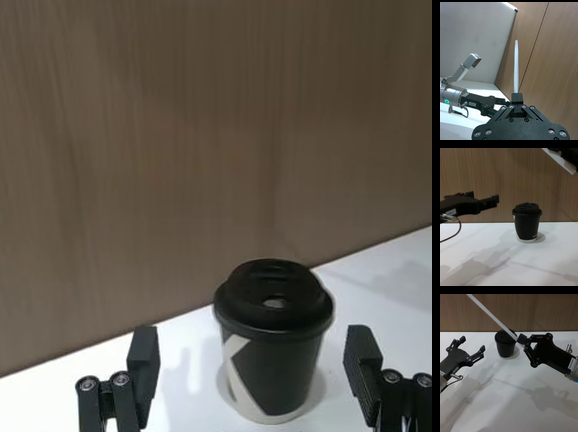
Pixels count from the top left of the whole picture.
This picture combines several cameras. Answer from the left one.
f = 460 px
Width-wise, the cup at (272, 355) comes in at 7.6 cm.
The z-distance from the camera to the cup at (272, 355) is 30.5 cm.
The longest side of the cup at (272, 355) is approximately 11.5 cm.
